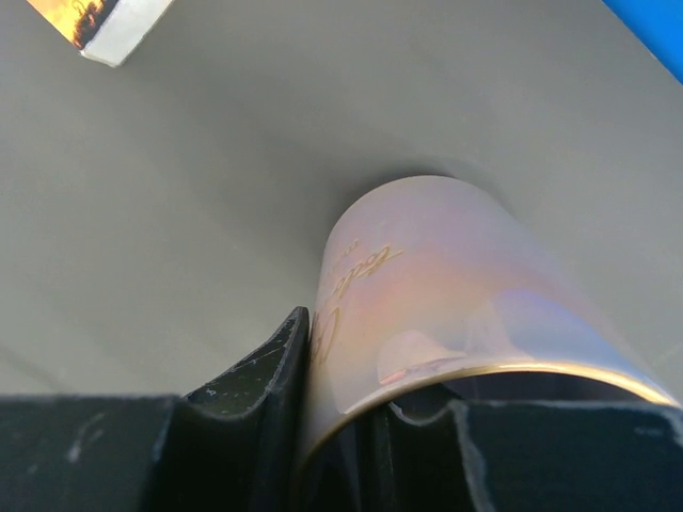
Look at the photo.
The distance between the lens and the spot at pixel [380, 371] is 0.076 m.
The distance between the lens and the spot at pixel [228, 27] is 0.165 m.
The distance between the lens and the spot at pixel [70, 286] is 0.204 m.
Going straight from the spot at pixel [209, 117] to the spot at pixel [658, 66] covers 0.183 m.
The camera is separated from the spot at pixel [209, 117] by 0.176 m.
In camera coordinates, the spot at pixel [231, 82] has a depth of 0.172 m.
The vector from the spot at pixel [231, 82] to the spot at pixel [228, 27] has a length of 0.021 m.
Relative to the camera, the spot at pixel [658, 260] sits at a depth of 0.188 m.
